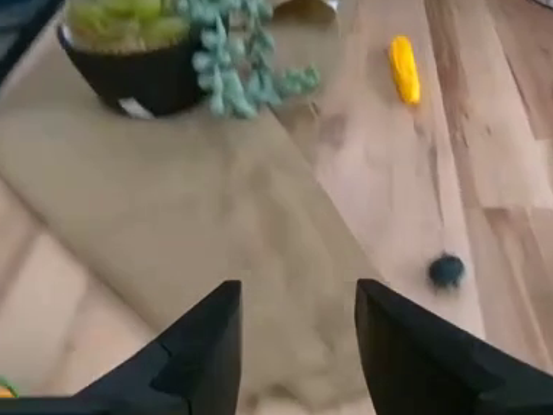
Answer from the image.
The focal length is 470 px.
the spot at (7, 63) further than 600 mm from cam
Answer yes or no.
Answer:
no
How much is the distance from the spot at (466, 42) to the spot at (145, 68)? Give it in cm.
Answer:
21.5 cm
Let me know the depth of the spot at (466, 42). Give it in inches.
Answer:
12.8 in
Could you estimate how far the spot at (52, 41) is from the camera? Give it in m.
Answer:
0.377 m
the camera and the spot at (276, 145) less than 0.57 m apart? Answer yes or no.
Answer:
yes
